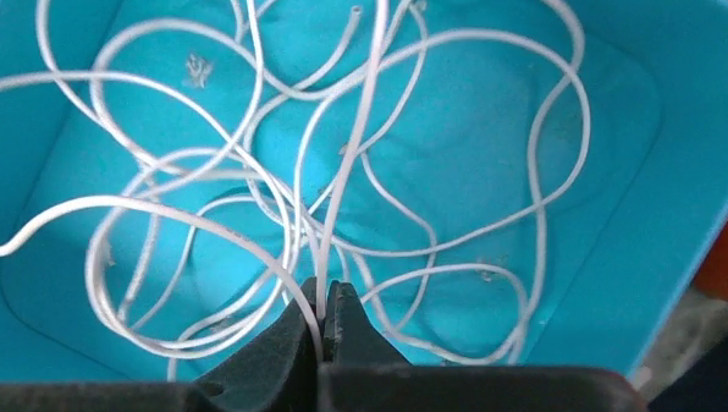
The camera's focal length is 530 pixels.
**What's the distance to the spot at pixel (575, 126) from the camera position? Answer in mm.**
184 mm

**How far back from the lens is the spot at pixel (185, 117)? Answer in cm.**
18.2 cm

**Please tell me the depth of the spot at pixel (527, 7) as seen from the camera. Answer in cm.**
18.1 cm

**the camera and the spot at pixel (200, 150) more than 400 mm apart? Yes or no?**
No

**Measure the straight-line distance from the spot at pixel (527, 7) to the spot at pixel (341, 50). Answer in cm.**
6.4 cm

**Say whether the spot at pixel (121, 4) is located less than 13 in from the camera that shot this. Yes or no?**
Yes

